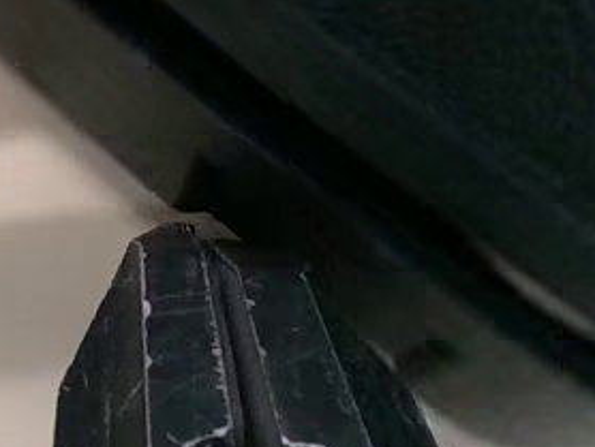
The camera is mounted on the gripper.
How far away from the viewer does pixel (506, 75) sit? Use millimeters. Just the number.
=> 67
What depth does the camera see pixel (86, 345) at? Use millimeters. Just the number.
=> 74
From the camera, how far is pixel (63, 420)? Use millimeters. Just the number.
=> 66
